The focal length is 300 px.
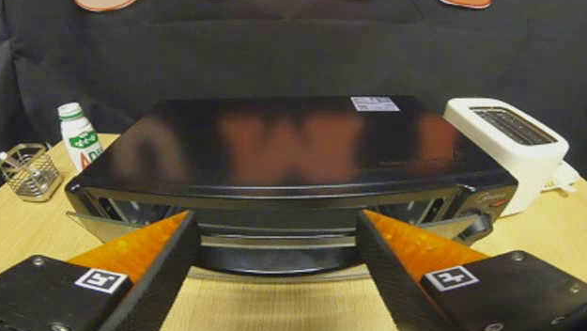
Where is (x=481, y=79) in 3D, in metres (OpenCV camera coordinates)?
(0.510, -0.234, 0.665)

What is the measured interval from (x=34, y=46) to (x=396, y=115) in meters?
1.007

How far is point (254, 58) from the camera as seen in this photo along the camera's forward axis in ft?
2.169

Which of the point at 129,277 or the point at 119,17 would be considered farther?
the point at 119,17

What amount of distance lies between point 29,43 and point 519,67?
58.12 inches

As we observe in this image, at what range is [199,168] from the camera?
224 millimetres

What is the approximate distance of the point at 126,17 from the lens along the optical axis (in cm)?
59.0

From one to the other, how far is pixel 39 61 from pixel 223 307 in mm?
942

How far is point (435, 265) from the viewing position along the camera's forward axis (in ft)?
0.318

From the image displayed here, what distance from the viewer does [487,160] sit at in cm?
22.7

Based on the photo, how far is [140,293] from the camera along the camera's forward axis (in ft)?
0.262

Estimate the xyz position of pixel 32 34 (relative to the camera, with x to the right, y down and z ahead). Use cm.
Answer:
(-80.5, -40.0, 56.7)

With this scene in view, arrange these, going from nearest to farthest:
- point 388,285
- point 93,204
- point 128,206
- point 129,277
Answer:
point 129,277 < point 388,285 < point 93,204 < point 128,206

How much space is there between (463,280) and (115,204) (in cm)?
25.0

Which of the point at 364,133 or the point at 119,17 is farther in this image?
the point at 119,17

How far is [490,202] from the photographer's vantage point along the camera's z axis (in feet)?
0.662

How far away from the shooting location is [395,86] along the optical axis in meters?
0.692
